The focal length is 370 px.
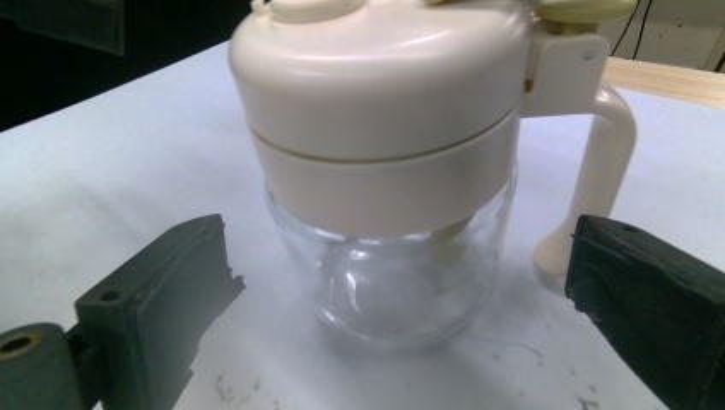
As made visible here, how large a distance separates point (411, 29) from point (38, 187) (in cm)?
30.5

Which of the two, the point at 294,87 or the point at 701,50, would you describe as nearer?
the point at 294,87

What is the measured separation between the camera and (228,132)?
0.941ft

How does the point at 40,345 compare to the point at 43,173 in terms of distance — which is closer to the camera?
the point at 40,345

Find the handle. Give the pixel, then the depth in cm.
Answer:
(601, 163), 11.6 cm

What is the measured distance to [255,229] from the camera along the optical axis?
204mm

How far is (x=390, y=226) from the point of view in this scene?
0.093 m

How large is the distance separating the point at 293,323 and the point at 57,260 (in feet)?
0.490

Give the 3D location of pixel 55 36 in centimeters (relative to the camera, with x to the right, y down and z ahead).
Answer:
(-12.8, -7.1, 15.5)

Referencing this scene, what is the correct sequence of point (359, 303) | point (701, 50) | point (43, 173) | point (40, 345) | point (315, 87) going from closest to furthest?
point (40, 345)
point (315, 87)
point (359, 303)
point (43, 173)
point (701, 50)

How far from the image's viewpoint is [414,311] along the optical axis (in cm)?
15.6

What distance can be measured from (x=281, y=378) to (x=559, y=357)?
104mm

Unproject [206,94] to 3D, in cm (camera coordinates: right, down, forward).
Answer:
(-14.4, -10.3, 34.4)

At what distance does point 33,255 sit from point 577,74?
10.88 inches

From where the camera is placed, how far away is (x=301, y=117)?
0.078 meters

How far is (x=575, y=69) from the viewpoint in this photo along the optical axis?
92 millimetres

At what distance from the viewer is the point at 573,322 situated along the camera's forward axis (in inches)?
5.64

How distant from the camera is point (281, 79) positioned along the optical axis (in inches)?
3.03
